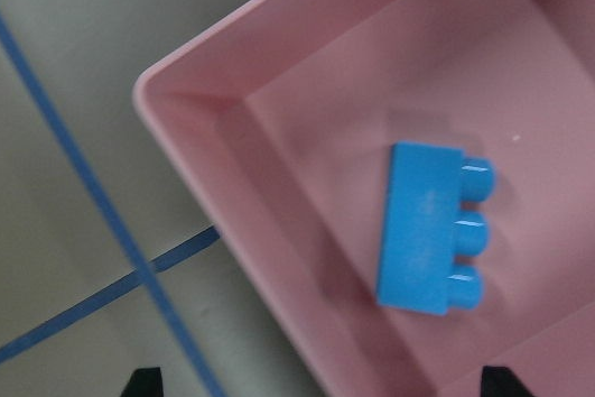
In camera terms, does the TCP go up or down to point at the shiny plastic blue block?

up

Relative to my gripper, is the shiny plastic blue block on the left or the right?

right

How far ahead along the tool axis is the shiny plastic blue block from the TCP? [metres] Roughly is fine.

roughly 0.14 m

